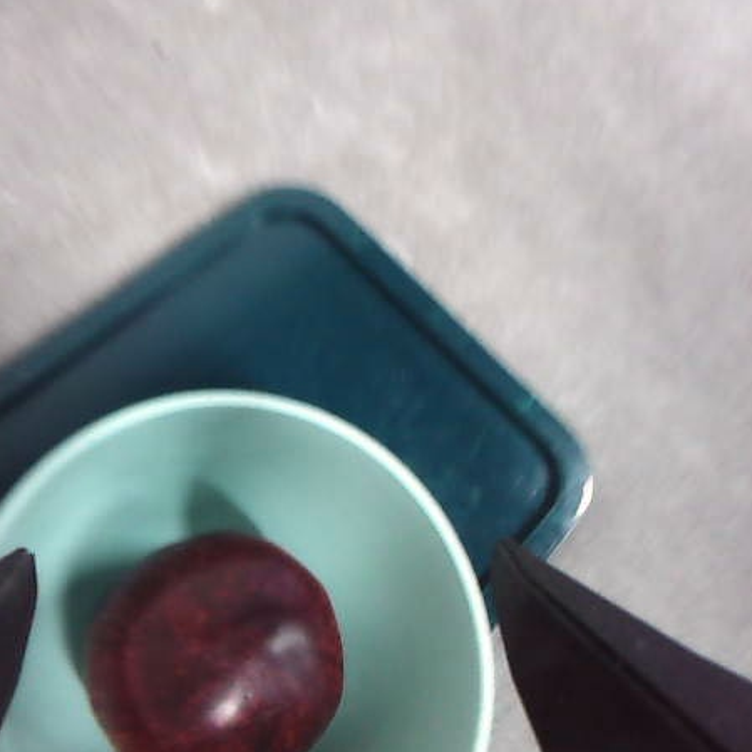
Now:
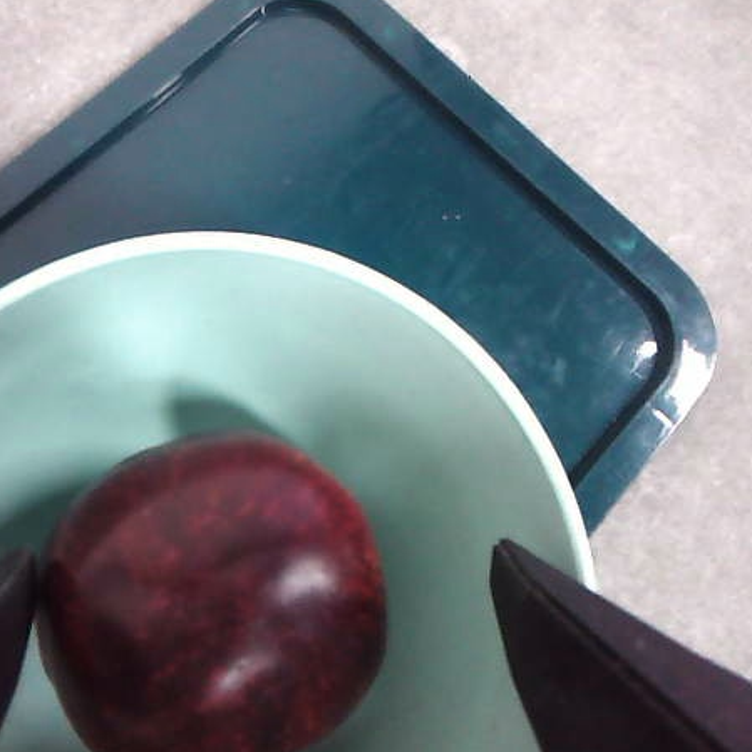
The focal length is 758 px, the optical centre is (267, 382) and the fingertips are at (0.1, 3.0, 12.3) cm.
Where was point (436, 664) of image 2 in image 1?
[378, 716]
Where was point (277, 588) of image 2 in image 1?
[273, 642]
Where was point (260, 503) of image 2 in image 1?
[260, 583]
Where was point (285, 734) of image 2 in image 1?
[273, 748]
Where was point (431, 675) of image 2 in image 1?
[374, 725]
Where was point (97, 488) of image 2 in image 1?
[151, 573]
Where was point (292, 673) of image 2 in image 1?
[280, 703]
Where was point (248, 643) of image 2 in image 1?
[252, 680]
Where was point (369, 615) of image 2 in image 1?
[333, 666]
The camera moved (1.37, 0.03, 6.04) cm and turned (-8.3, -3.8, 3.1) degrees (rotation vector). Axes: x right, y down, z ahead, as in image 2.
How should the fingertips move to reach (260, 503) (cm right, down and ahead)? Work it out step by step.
In image 1: (260, 583)
Lens distortion: small
With the camera's turn undone = (260, 583) rotated by (8.3, 3.8, -3.1) degrees = (318, 468)
Parallax in x = 318 - 260 = 58 px
Pixels from centre = 318 - 267 = 51 px
Depth = (focal length * move right - pixels from centre * move ahead) / parallax = (758 * 1.37 - 51 * 6.04) / 58 = (1038.46 - 308.04) / 58 = 730.42 / 58 = 12.6 cm
Right of the camera = (x - centre x) * depth / focal length = (260 - 267) * 12.6 / 758 = -0.1 cm
Down from the camera = (y - centre y) * depth / focal length = (503 - 382) * 12.6 / 758 = 2.0 cm
Offset = (right, down, depth) - fingertips = (-0.1, 2.0, 12.6) - (0.1, 3.0, 12.3) = (-0.2, -1.0, 0.3) cm
Between the fingers? maybe
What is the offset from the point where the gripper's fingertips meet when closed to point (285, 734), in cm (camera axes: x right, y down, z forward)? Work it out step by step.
In image 1: (273, 748)
Lens distortion: small
With the camera's turn undone = (273, 748) rotated by (8.3, 3.8, -3.1) degrees = (338, 620)
Parallax in y = 620 - 734 = -114 px
Pixels from centre = 620 - 382 = 238 px
Depth = (focal length * move down - pixels from centre * move ahead) / parallax = (758 * 0.03 - 238 * 6.04) / (-114) = (22.74 - 1437.52) / (-114) = -1414.78 / (-114) = 12.4 cm
Right of the camera = (x - centre x) * depth / focal length = (285 - 267) * 12.4 / 758 = 0.3 cm
Down from the camera = (y - centre y) * depth / focal length = (734 - 382) * 12.4 / 758 = 5.8 cm
Offset = (right, down, depth) - fingertips = (0.3, 5.8, 12.4) - (0.1, 3.0, 12.3) = (0.2, 2.8, 0.1) cm
Between the fingers? no
